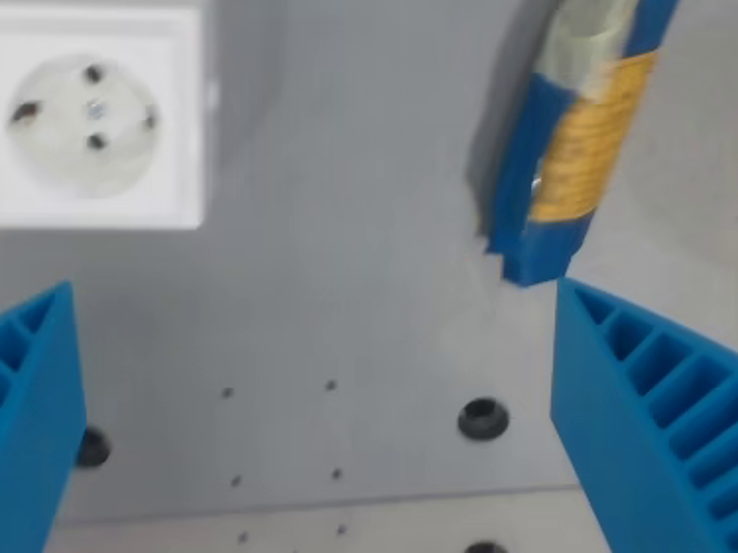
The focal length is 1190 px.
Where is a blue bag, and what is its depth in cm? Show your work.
Position in the image: (589, 79)
Edge pixels: (558, 8), (653, 55)
Size in pixels = √((653 - 558)² + (55 - 8)²) = 106 px
Actual size ≈ 3.0 cm
Distance from the camera = focal length × actual size / size in pixels = 1190 × 3.0 / 106 = 33.7 cm
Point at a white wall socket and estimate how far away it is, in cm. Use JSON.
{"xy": [93, 124], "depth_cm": 33.6}
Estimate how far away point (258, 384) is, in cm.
41.0
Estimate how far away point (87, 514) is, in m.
0.432
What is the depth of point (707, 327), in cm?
40.2
